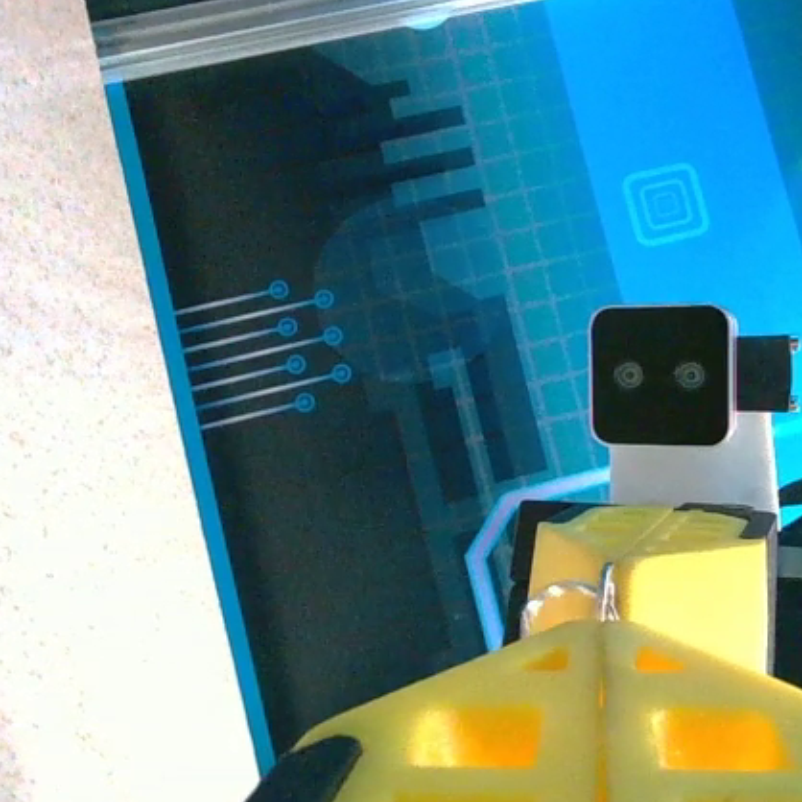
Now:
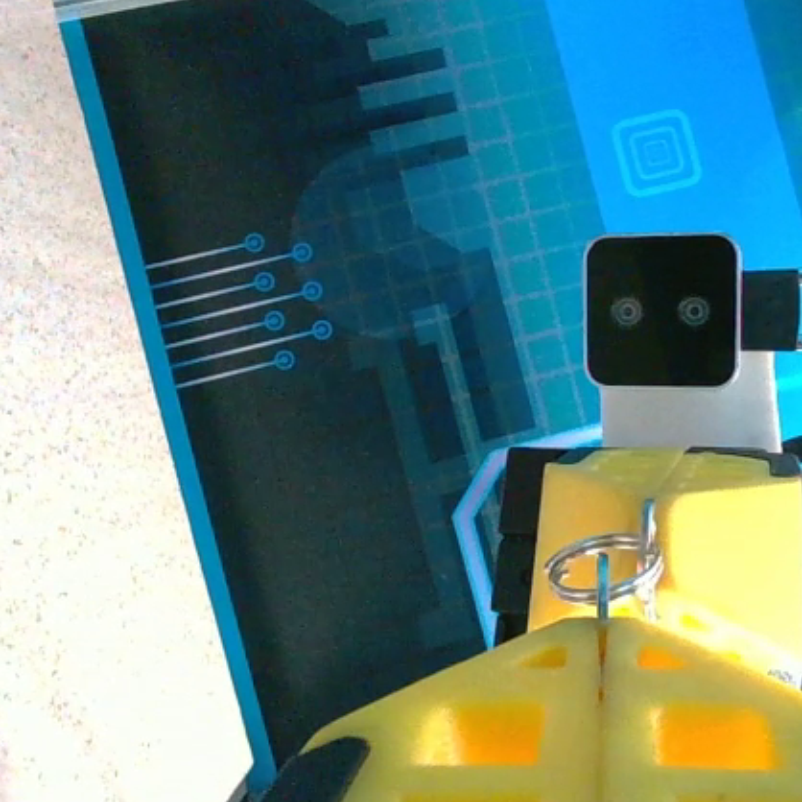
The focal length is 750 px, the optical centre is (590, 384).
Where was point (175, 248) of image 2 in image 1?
[203, 295]
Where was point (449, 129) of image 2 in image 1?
[467, 182]
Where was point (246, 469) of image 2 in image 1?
[265, 508]
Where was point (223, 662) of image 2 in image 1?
[238, 699]
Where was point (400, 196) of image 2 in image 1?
[419, 245]
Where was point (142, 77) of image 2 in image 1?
[178, 134]
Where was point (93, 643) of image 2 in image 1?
[116, 676]
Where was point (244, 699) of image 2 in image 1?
[257, 737]
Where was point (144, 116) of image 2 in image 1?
[179, 170]
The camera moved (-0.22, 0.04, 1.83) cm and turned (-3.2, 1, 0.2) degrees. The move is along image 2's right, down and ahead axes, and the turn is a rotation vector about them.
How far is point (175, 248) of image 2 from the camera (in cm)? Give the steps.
Match in image 1: (203, 295)
Lens distortion: small
Without the rotation = (203, 295) rotated by (3.2, -1, -0.2) degrees = (183, 253)
Parallax in x = 183 - 175 = 8 px, too small to triangulate
Estimated depth ≈ 67.0 cm
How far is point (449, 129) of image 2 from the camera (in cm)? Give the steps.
Match in image 1: (467, 182)
Lens distortion: small
Without the rotation = (467, 182) rotated by (3.2, -1, -0.2) degrees = (451, 136)
Parallax in y = 136 - 129 = 7 px, too small to triangulate
Estimated depth ≈ 69.9 cm
